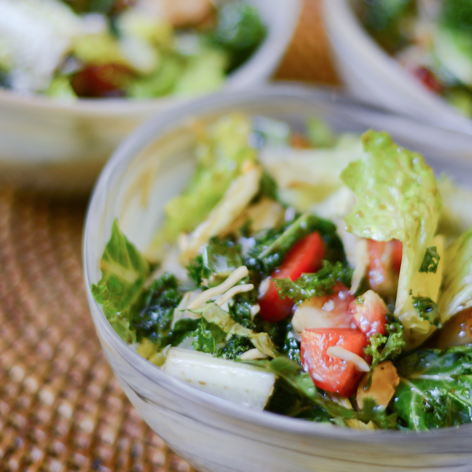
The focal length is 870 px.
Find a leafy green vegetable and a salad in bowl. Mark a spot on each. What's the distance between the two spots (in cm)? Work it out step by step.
Leafy green vegetable: pixel (394, 210), depth ≈ 25.2 cm
Salad in bowl: pixel (337, 315), depth ≈ 24.6 cm
Offset in the image plane ≈ 3.4 cm
Depth offset = 25.2 − 24.6 = 0.6 cm
Straight-line distance = √(offset in the image plane² + depth offset²) = √(3.4² + 0.6²) = 3.5 cm
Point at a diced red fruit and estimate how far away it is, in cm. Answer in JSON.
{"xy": [292, 271], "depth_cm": 25.6}
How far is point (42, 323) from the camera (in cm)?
30.9
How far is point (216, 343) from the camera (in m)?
0.24
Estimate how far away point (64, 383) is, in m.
0.29
